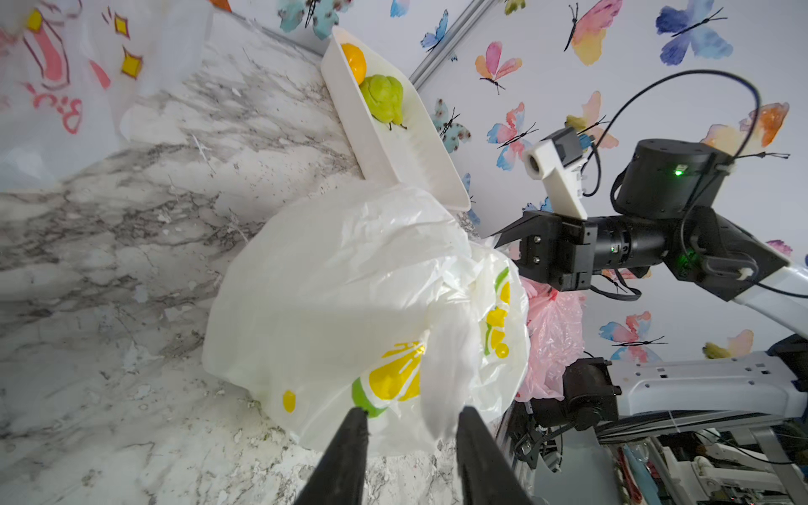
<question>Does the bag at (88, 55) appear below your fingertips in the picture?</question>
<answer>no</answer>
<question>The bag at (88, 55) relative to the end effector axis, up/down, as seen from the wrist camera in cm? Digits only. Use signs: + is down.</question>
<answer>-11.6</answer>
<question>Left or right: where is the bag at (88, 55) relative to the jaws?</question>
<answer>left</answer>
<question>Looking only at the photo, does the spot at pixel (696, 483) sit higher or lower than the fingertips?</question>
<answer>lower</answer>
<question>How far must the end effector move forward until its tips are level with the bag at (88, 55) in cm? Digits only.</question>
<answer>17.0</answer>
